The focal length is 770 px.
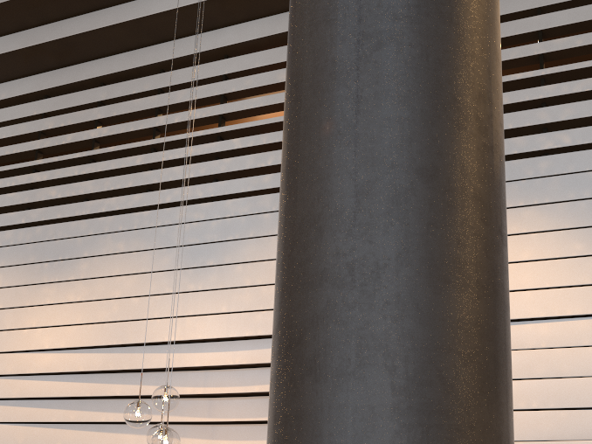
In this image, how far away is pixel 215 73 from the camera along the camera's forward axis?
626 cm

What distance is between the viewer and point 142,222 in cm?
589

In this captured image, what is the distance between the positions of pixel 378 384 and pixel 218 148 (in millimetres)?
4964

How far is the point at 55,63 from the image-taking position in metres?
6.85

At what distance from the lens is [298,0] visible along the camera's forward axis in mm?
1372

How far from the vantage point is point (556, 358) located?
434 cm

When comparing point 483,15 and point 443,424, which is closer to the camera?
point 443,424

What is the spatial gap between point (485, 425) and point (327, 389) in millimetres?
220

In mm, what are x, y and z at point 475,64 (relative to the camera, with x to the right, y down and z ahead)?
(280, -243, 1239)

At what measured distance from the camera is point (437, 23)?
123 cm

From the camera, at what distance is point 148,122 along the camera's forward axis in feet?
20.8

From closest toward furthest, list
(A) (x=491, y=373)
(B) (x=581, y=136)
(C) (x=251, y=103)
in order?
(A) (x=491, y=373), (B) (x=581, y=136), (C) (x=251, y=103)

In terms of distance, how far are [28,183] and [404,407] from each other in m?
6.04

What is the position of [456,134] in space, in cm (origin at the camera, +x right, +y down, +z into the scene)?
(24, -13, 117)

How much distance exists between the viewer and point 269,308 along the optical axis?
17.0 ft

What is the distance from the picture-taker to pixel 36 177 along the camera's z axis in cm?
650

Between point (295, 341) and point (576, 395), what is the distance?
3565mm

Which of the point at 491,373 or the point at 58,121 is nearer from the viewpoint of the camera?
the point at 491,373

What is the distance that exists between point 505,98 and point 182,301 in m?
2.59

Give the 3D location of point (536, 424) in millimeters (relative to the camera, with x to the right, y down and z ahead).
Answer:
(1361, 1137, 4234)

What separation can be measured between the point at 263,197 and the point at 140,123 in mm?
1446

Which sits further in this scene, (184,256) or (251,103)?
(251,103)

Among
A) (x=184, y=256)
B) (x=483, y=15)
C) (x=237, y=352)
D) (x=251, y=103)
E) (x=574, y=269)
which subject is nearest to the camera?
(x=483, y=15)
